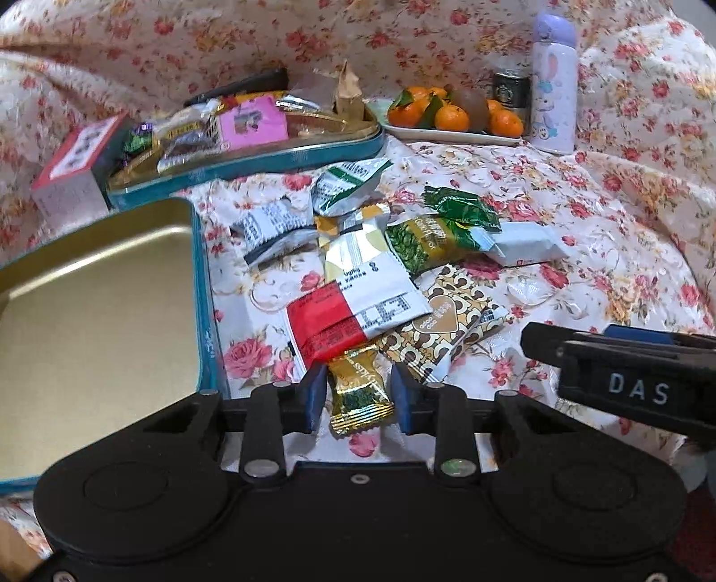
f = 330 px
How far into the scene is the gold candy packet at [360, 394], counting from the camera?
Approximately 5.7 inches.

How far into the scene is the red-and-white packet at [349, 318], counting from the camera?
Approximately 6.8 inches.

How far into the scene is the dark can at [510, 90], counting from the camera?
Approximately 14.5 inches.

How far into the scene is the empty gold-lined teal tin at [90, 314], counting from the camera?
Approximately 7.5 inches.

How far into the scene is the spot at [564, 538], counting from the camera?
Approximately 1.4 inches.

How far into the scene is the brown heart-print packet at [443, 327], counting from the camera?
Approximately 6.6 inches.

